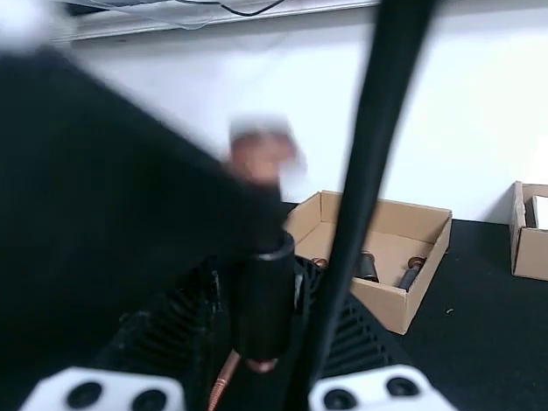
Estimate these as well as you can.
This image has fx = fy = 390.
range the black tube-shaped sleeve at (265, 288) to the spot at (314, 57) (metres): 0.41
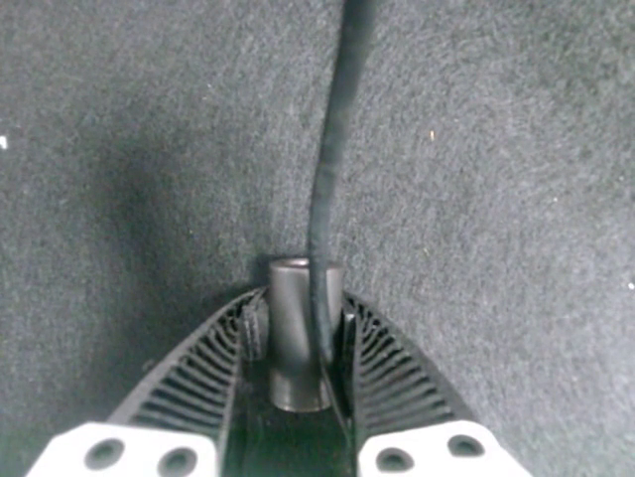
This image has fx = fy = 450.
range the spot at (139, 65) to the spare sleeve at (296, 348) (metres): 0.10
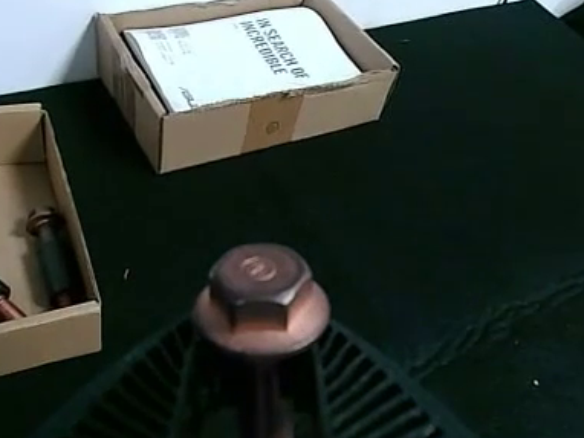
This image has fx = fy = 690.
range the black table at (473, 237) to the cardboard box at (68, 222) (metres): 0.26
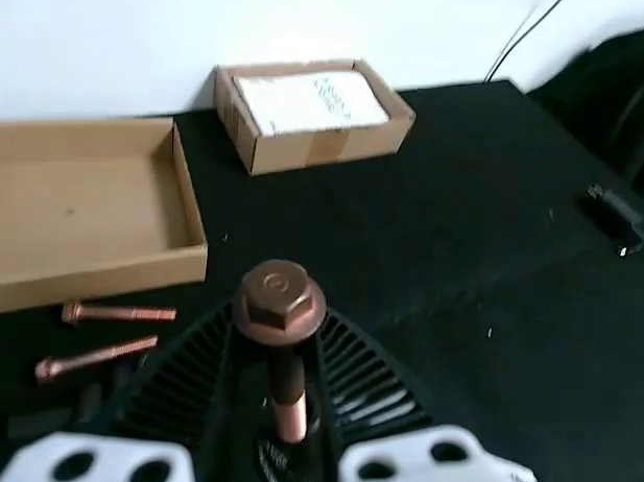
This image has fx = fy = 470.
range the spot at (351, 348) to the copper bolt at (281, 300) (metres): 0.02
